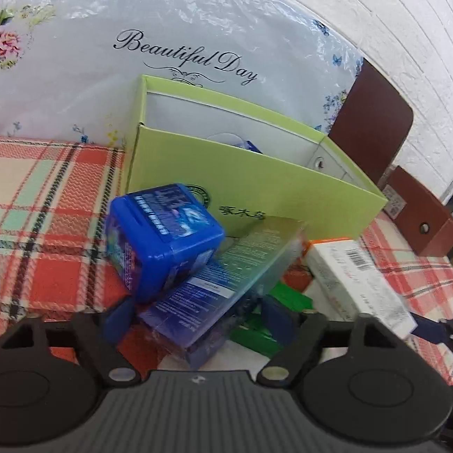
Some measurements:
(1) would the blue medicine box near (161, 236) be more than 3 centimetres across
Format: JSON
Solution: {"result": true}
(2) What's the range from the camera to the lime-green cardboard box near (243, 186)? Answer in centimetres. Roughly is fine. Format: JSON
Solution: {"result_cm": 19}
(3) What depth does the camera see the blue medicine box near (161, 236) at? Answer in centimetres. Roughly is fine. Format: JSON
Solution: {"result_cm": 14}
